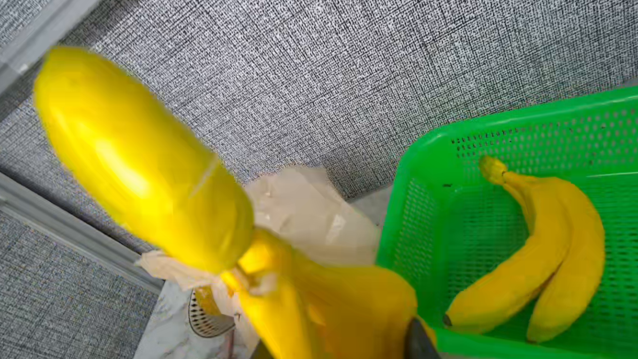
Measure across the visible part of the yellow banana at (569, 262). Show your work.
Actual size: about 14.9 cm
Opposite edges: (562, 331), (578, 187)
Apparent size = sqrt((578 - 562)^2 + (331 - 187)^2) = 145 px
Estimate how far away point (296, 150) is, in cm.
59.1
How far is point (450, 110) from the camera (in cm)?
52.7
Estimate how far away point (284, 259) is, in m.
0.08
